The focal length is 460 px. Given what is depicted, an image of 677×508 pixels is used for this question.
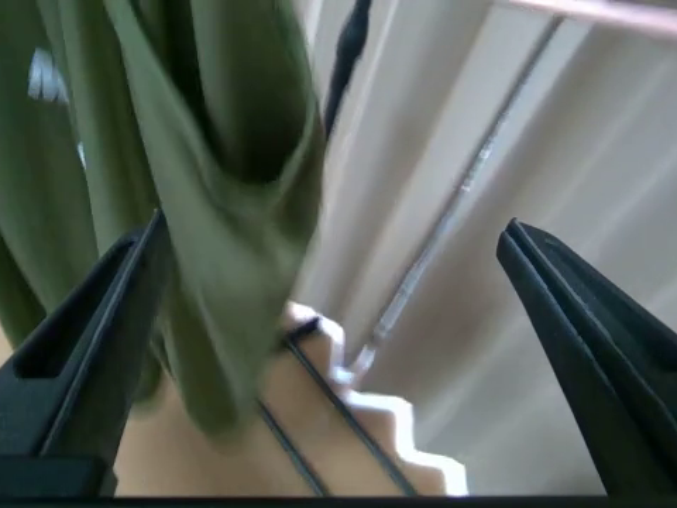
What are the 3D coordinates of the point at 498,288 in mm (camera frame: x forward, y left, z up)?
(777, -263, -57)

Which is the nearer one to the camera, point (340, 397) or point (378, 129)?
point (378, 129)

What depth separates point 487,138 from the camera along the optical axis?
0.678 metres

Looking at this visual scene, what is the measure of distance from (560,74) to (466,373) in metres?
0.585

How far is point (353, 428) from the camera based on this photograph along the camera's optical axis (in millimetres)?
1066

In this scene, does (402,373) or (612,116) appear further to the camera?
(402,373)

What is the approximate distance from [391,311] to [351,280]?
0.109m

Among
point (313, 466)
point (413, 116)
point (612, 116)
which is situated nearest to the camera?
point (612, 116)

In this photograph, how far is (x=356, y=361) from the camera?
1165 millimetres

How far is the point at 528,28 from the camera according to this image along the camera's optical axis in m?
0.564

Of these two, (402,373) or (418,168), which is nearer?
(418,168)

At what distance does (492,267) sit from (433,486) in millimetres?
561

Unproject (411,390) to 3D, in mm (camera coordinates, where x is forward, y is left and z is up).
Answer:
(1076, -167, -316)

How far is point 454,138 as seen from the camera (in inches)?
27.28

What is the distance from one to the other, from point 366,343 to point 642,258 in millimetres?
658

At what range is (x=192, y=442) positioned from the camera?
3.202ft

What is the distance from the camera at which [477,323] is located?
849 mm

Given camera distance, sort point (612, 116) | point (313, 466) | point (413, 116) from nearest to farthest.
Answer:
point (612, 116)
point (413, 116)
point (313, 466)

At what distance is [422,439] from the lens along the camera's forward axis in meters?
1.081

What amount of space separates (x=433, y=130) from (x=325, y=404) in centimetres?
69.2

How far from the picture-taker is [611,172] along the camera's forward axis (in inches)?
22.72

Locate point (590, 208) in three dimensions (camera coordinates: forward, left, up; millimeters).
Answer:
(615, -324, 59)

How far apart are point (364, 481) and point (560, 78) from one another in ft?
2.802
